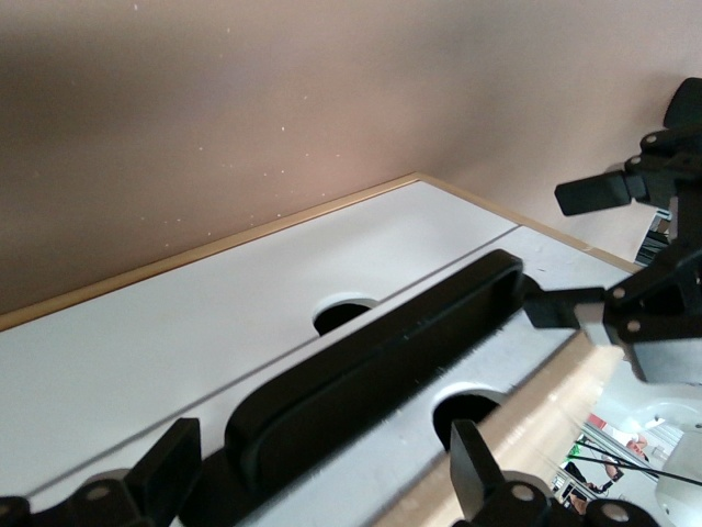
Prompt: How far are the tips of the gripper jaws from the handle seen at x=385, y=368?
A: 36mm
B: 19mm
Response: A

